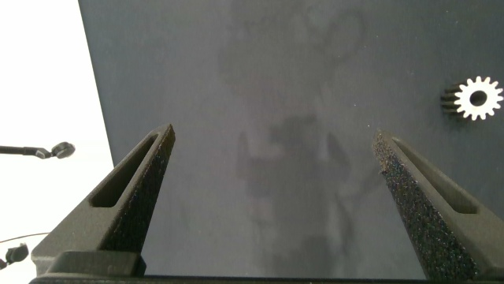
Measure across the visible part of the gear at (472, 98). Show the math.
Real span: about 3.9 cm
Edges: (465, 84), (483, 119)
Apparent span = sqrt((483 - 465)^2 + (119 - 84)^2) = 39 px
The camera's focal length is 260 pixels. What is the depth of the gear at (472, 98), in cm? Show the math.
Distance = focal length * real span / apparent span = 260 * 3.9 / 39 = 26.0 cm
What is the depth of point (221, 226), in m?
0.34
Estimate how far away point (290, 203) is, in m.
0.32
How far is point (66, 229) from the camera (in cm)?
6.9
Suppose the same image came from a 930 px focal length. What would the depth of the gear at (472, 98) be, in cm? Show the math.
Distance = focal length * real span / apparent span = 930 * 3.9 / 39 = 93.0 cm
